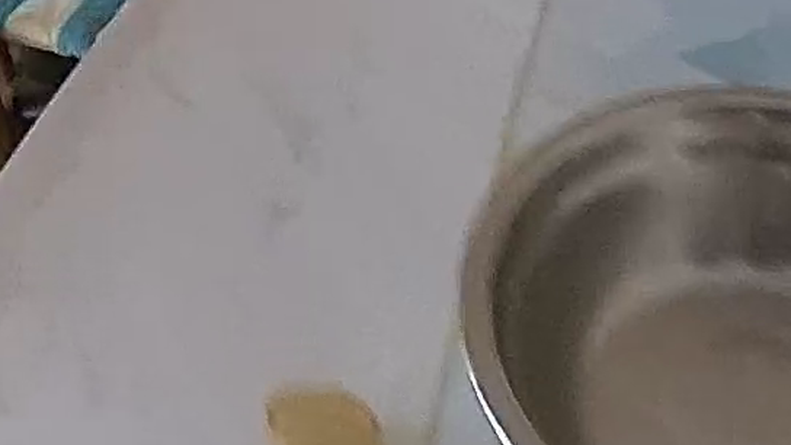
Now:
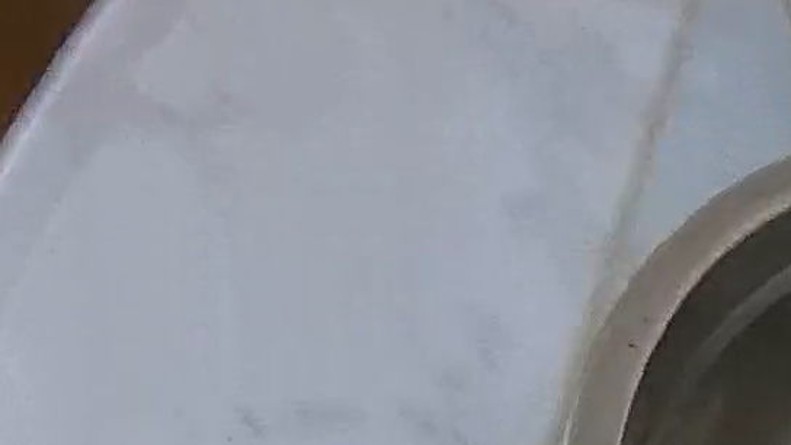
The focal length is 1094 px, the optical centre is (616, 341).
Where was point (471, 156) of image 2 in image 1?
out of view
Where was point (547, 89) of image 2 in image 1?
out of view
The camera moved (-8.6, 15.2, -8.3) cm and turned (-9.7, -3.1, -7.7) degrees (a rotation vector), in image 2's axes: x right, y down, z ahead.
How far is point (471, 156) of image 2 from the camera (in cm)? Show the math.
Same point in image 1: out of view, so can't triangulate
Depth by eye ≈ 32.4 cm
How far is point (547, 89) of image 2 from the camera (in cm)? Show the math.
Same point in image 1: out of view, so can't triangulate
Depth by eye ≈ 34.1 cm
